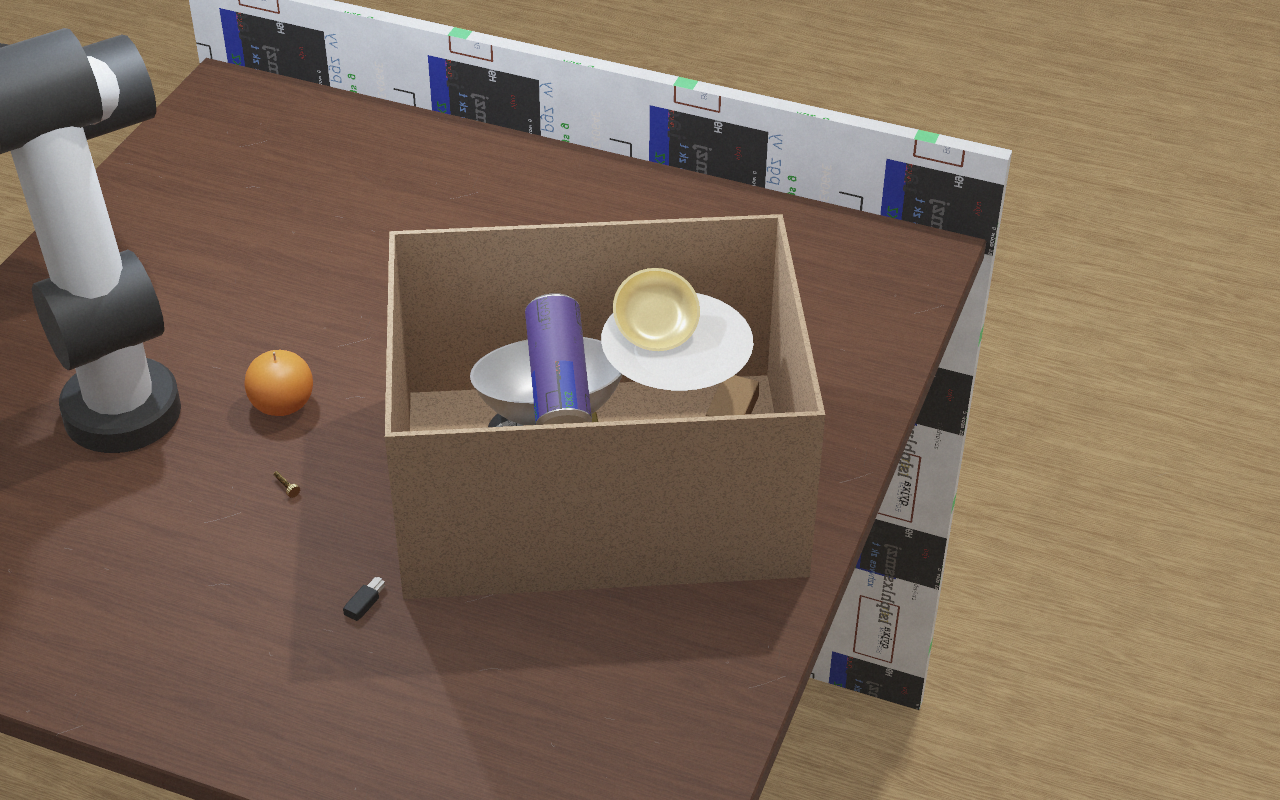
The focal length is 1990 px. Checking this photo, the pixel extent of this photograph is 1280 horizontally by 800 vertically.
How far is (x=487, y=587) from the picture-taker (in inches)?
76.24

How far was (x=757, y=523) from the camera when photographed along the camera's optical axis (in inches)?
74.99

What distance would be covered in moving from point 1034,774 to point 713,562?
44.40 inches

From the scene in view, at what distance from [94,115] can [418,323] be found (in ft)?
1.288

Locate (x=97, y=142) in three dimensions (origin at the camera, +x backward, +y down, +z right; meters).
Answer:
(-4.002, -0.518, -1.092)

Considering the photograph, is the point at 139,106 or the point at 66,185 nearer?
the point at 66,185

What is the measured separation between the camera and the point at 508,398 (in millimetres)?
2012

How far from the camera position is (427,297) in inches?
81.25

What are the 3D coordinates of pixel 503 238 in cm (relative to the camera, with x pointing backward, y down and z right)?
(-201.9, -16.4, -13.9)

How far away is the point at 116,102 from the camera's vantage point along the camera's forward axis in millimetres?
2089

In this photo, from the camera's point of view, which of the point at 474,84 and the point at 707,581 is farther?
the point at 474,84

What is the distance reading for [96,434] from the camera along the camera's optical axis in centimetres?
206.3

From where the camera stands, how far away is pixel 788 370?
2.005m

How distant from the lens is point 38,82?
1.859 meters

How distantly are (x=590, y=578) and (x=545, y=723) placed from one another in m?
0.170

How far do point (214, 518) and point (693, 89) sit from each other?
785 millimetres

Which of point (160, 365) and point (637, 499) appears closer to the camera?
point (637, 499)

